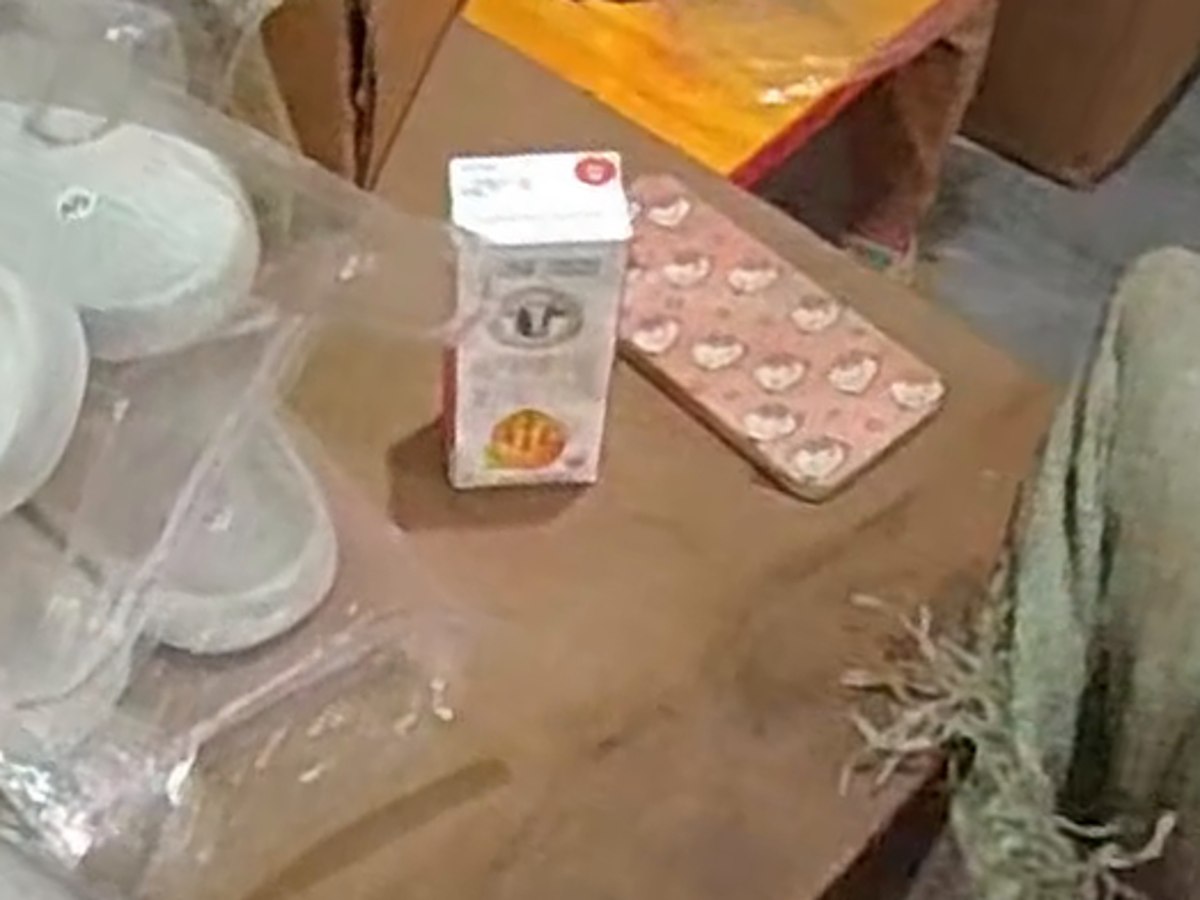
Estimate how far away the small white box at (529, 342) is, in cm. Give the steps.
Edge pixels: (539, 152), (539, 489)
Actual size ≈ 11.6 cm
Size in the image = 489 − 152 = 337 px
Focal length ≈ 1680 px
Depth = focal length × actual size ÷ size in the image = 1680 × 11.6 ÷ 337 = 57.8 cm
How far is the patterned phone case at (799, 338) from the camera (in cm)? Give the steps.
Edge pixels: (632, 181), (939, 411)
Actual size ≈ 15.1 cm
Size in the image = √((939 − 632)² + (411 − 181)²) = 384 px
Depth = focal length × actual size ÷ size in the image = 1680 × 15.1 ÷ 384 = 66.1 cm
